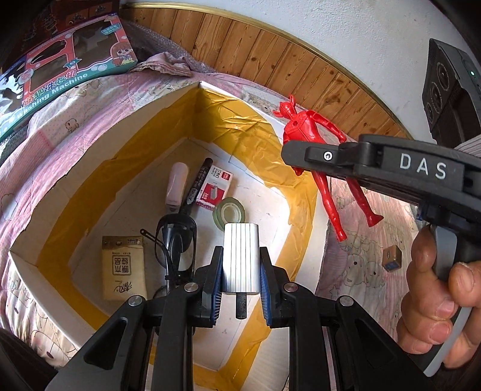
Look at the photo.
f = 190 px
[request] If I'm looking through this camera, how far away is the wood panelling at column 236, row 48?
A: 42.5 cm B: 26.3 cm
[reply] A
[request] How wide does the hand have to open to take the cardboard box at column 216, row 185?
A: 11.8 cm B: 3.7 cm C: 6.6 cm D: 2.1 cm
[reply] B
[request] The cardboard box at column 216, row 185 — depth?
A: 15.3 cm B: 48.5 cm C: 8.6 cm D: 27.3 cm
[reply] D
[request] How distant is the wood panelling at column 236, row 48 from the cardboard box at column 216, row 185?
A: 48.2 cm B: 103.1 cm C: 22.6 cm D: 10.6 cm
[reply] A
